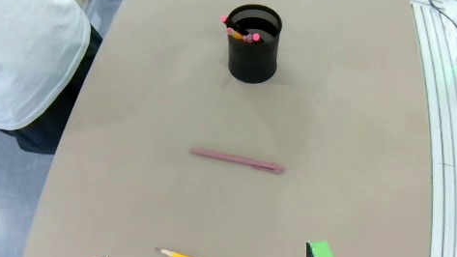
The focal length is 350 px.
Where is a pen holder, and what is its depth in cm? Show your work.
Location: (252, 65)
Edges: (229, 43), (277, 43)
Size in pixels = 277 − 229 = 48 px
Actual size ≈ 7.1 cm
Distance from the camera = focal length × actual size / size in pixels = 350 × 7.1 / 48 = 51.8 cm
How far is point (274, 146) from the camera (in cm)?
51.8
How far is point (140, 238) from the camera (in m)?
0.48
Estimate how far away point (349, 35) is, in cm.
58.4
